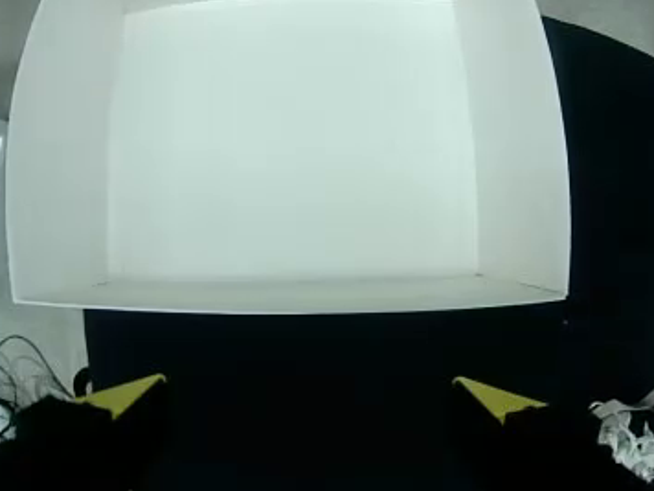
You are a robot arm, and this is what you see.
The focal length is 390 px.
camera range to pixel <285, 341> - 0.351 m
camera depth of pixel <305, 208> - 0.348 m
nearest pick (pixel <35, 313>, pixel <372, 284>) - pixel <372, 284>
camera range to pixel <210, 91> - 0.341 m
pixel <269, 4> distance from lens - 0.343 m
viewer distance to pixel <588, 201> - 0.365 m
